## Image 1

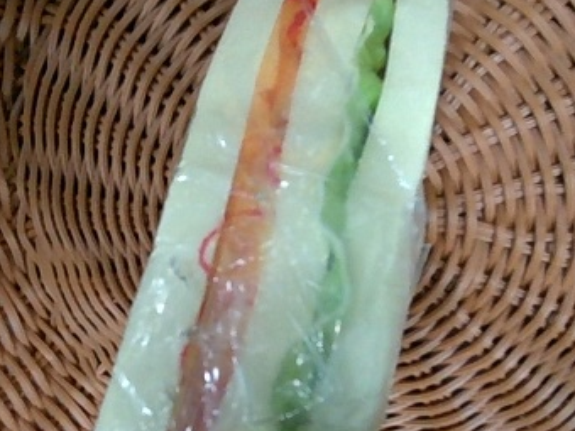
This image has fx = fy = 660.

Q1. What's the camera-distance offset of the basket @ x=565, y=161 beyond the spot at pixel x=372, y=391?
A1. 5.0 cm

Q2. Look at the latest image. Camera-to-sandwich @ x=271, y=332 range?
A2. 12.8 cm

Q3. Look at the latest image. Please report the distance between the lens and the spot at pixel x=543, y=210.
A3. 18.5 cm

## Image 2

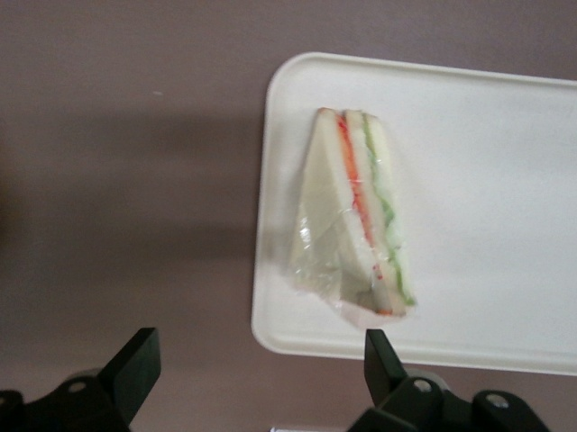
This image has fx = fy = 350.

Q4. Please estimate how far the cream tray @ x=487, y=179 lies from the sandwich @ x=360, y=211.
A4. 10.8 cm

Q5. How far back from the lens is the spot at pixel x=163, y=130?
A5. 27.4 cm

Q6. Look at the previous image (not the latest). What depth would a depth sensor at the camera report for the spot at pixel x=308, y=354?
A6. 12.9 cm

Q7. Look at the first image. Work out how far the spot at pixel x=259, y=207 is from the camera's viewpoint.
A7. 13.6 cm

